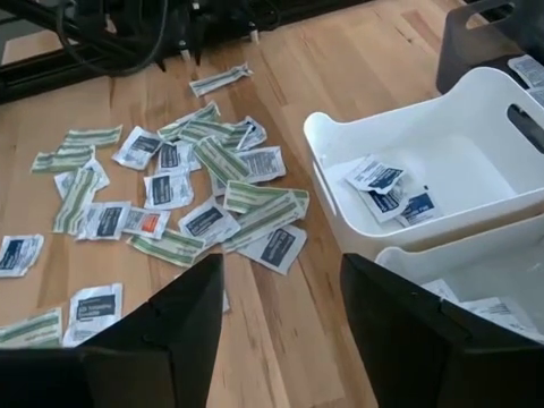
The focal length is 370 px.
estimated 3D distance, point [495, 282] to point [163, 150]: 363 mm
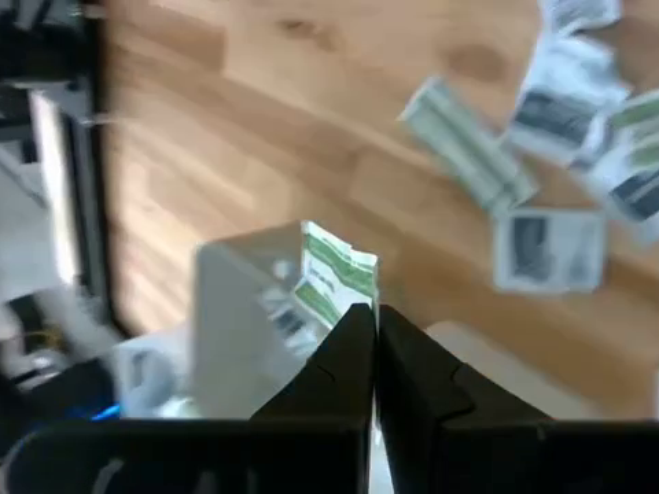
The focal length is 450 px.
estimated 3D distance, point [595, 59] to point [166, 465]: 230 mm
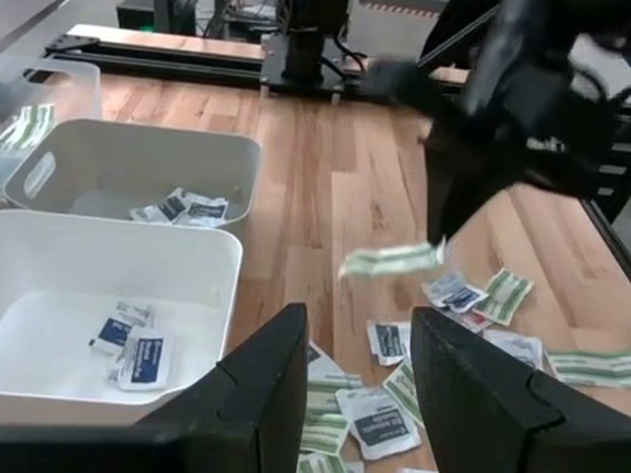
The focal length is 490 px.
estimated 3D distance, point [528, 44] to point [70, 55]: 668 mm
